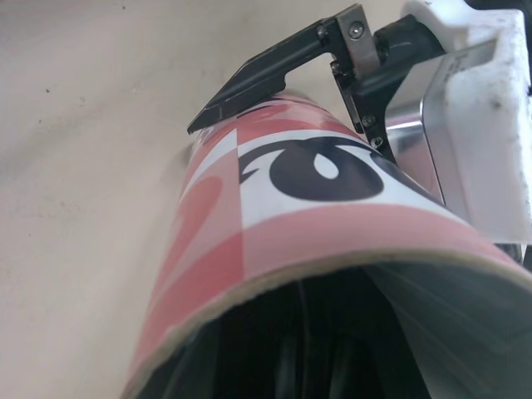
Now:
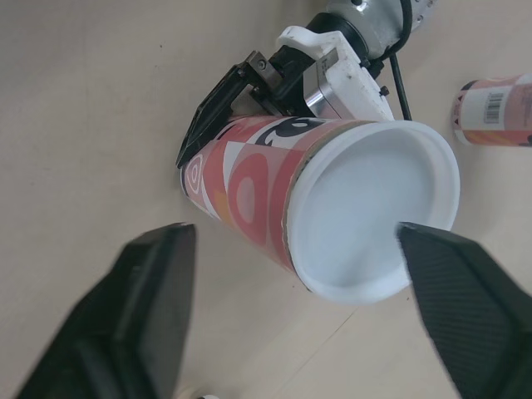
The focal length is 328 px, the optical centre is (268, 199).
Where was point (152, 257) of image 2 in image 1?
on the gripper
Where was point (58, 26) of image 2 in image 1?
out of view
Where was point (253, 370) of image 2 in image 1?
out of view
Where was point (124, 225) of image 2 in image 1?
out of view
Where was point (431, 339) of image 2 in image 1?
on the gripper
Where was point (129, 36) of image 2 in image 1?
out of view
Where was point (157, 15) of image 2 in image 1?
[16, 58]
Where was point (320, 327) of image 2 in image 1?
out of view
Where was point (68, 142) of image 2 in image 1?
out of view
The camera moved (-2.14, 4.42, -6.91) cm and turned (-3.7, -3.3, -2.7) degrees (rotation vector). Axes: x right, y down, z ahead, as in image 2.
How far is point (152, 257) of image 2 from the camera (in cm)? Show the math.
In image 1: it moves with the camera, so can't triangulate
Depth by eye ≈ 7.0 cm
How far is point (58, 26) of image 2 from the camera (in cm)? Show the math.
In image 1: out of view, so can't triangulate
Depth by eye ≈ 17.8 cm
